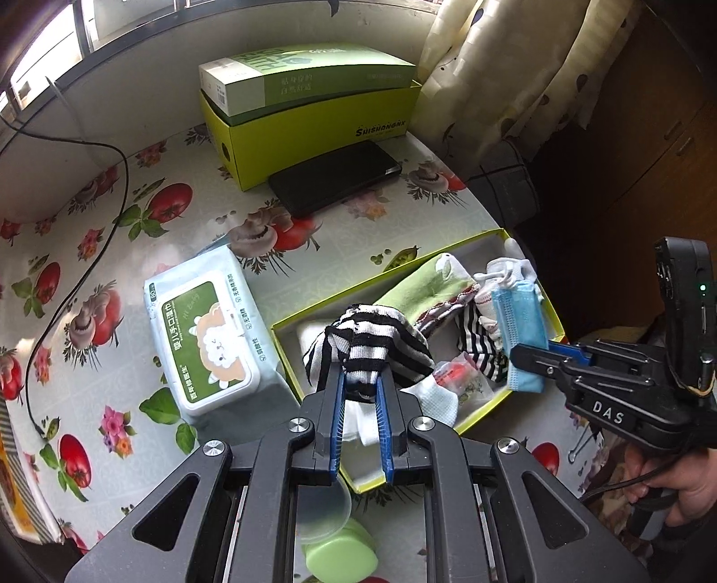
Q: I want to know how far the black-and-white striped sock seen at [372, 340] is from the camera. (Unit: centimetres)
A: 11.5 centimetres
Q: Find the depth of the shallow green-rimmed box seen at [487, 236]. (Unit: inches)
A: 11.5 inches
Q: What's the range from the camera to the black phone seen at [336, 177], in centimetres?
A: 31.0 centimetres
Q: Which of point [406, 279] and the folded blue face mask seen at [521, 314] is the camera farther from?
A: point [406, 279]
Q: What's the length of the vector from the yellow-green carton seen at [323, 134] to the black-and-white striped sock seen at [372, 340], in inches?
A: 11.3 inches
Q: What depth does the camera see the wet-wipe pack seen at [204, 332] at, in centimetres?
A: 17.0 centimetres
